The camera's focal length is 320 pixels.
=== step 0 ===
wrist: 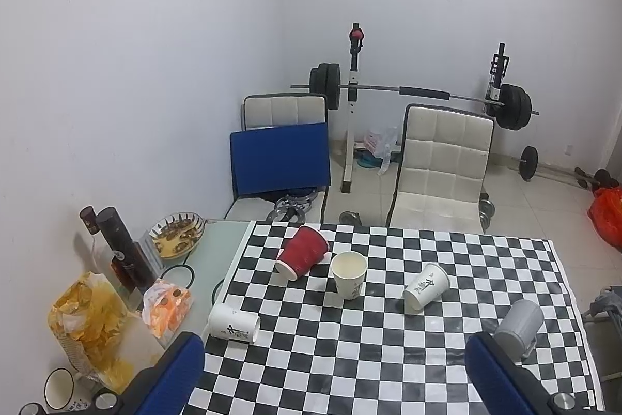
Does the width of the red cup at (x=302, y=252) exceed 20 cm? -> no
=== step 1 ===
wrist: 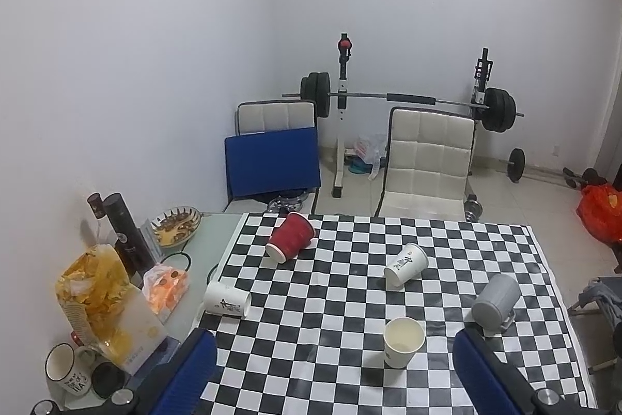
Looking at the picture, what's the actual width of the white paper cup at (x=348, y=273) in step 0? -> roughly 6.8 cm
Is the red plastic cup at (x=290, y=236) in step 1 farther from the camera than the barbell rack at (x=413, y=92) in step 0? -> no
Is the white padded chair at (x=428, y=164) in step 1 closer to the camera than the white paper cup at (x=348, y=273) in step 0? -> no
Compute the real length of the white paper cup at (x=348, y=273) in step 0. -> roughly 10.4 cm
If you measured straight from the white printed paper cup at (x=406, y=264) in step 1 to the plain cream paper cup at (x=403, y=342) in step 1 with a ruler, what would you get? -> roughly 20.3 cm
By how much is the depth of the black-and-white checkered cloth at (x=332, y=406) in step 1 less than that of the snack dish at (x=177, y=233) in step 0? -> 30.8 cm
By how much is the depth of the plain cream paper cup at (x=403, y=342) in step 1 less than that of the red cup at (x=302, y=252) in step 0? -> 19.1 cm
